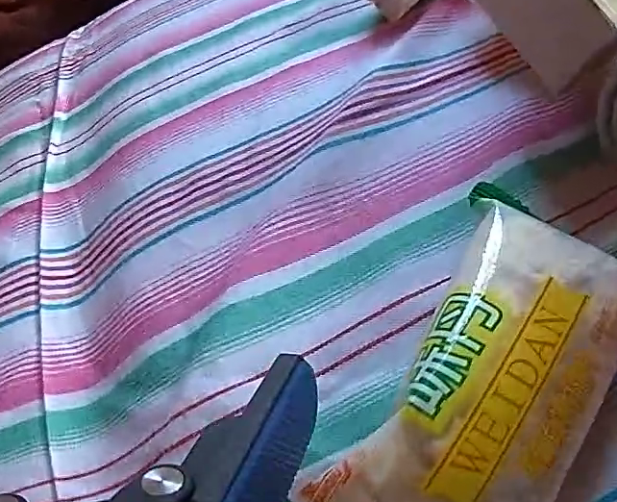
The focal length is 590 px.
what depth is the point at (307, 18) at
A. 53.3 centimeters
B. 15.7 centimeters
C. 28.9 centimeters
C
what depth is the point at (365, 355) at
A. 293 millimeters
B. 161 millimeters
B
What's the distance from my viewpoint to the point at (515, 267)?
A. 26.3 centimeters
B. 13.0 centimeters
B
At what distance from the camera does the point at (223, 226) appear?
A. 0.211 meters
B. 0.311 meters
A
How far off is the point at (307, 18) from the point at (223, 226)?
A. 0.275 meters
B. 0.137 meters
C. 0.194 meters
B
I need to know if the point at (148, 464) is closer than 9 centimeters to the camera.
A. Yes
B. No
B
